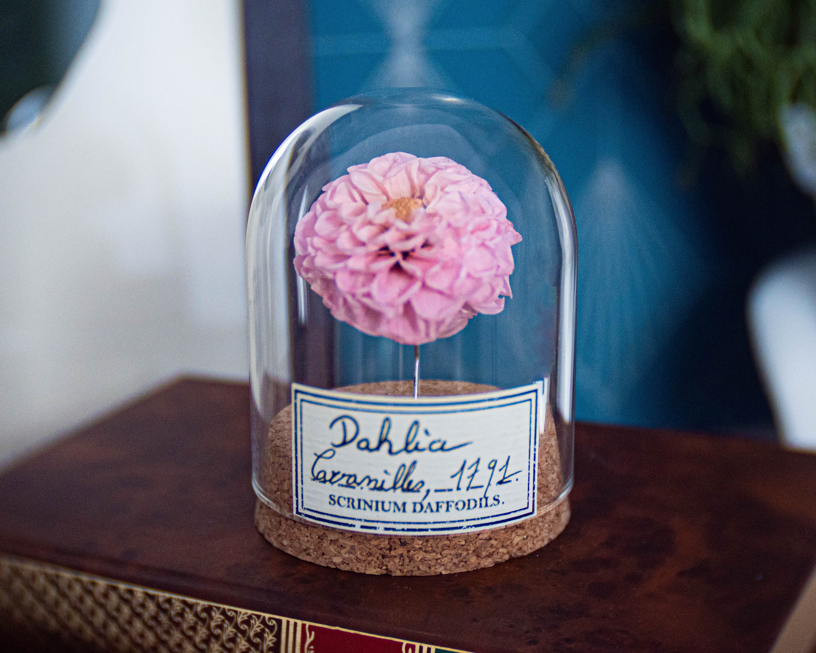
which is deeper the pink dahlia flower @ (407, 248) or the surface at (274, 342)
surface at (274, 342)
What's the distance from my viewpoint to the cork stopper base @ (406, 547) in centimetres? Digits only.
24.1
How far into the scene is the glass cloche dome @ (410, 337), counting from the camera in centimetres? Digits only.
23.1
